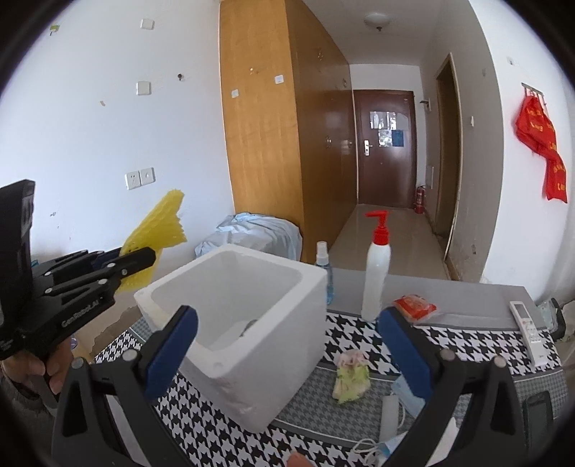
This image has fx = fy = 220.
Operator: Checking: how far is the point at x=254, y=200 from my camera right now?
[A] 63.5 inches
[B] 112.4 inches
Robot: A
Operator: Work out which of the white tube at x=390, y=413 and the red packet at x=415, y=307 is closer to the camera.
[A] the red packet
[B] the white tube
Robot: B
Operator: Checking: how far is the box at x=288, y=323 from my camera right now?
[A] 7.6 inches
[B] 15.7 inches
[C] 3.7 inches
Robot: A
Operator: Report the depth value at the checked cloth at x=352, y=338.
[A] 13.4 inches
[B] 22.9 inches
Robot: A
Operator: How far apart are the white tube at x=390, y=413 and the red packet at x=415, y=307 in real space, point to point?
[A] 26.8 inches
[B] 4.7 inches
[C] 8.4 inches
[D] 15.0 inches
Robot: C
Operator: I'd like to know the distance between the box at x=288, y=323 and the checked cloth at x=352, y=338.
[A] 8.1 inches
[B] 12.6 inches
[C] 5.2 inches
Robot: A
